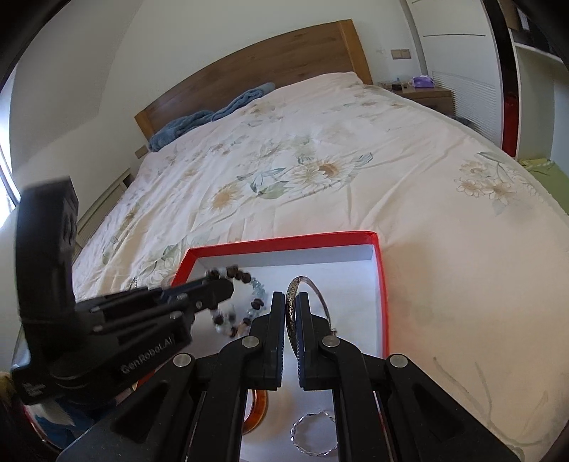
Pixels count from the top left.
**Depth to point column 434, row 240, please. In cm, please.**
approx. 17.3 cm

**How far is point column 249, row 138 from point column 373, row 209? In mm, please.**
approx. 589 mm

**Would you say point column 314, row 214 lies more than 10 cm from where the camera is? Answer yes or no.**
yes

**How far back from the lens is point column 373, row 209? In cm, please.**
approx. 23.0 cm

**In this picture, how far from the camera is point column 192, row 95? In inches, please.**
approx. 50.1 in

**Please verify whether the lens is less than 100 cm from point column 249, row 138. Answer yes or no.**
yes

